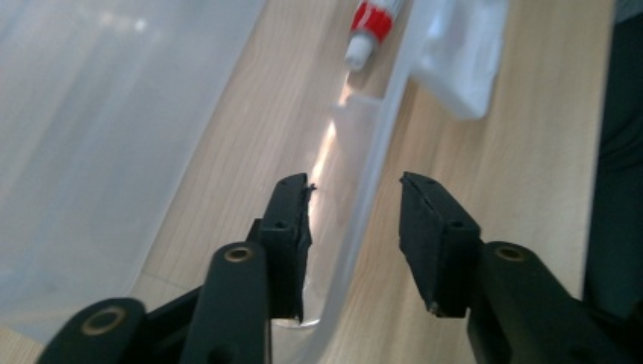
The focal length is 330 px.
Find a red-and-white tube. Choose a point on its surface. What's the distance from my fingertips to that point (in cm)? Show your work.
Where the fingertips would meet: pixel (351, 201), depth ≈ 11.2 cm
Red-and-white tube: pixel (376, 14), depth ≈ 19.5 cm
Ahead = object depth − fingertip depth = 19.5 − 11.2 = 8.3 cm
Right of the fingertips ≈ 2.3 cm
Down from the fingertips ≈ -10.6 cm
Distance = √(ahead² + right² + down²) = √(8.3² + 2.3² + (-10.6)²) = 13.7 cm
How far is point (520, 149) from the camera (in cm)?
18.2
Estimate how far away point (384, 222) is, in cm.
18.4
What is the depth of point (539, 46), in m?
0.20
